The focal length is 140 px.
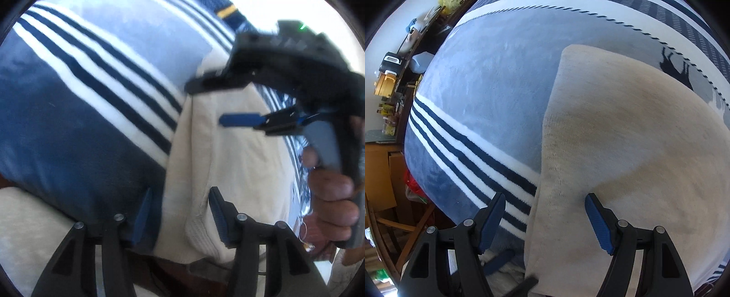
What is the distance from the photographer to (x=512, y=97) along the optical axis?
0.482 ft

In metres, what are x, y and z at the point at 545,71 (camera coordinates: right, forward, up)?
(0.001, 0.133, 0.093)

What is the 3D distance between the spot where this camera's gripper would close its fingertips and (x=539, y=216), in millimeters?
28

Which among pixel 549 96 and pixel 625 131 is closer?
pixel 625 131

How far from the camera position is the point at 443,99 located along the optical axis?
194 mm

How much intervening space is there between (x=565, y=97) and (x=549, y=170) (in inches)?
2.89

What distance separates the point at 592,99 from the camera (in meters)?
0.120

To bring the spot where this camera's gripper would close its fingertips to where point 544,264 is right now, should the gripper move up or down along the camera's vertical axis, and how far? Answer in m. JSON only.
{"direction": "down", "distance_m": 0.099}

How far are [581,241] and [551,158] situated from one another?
0.095m

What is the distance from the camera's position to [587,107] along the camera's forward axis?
0.121m

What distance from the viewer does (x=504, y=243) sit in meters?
0.164

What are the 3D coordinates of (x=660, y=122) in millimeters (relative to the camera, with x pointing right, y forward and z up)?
(114, 99, 34)

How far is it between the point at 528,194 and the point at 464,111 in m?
0.151

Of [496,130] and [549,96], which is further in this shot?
[496,130]

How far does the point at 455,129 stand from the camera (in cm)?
18.2

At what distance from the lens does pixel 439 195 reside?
0.200 m

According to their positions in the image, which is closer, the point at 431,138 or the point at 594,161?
the point at 594,161

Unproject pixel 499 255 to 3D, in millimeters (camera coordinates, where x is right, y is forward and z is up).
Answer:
(-68, 162, -146)

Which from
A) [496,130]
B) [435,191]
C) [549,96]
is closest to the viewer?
[549,96]

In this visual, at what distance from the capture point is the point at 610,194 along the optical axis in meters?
0.117

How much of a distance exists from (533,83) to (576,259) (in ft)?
0.677

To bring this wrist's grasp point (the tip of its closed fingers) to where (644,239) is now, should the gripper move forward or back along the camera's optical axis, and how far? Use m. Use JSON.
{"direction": "back", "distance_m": 0.071}

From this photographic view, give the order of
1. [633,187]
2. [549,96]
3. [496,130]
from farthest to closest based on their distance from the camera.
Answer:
1. [496,130]
2. [549,96]
3. [633,187]

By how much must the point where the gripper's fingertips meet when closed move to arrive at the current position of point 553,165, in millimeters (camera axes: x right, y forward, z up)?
(7, 3, 29)

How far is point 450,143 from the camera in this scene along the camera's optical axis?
187mm

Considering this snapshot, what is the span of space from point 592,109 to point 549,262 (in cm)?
17.8

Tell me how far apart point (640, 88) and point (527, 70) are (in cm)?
12.7
